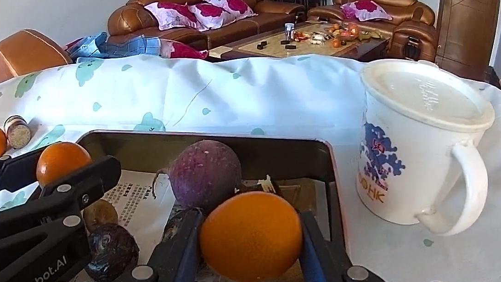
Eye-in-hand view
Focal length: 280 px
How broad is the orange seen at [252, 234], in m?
0.038 metres
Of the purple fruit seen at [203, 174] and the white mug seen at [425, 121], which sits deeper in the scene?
the purple fruit
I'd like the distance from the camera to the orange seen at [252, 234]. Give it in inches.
3.7 inches
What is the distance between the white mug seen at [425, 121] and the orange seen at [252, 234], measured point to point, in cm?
10.8 centimetres
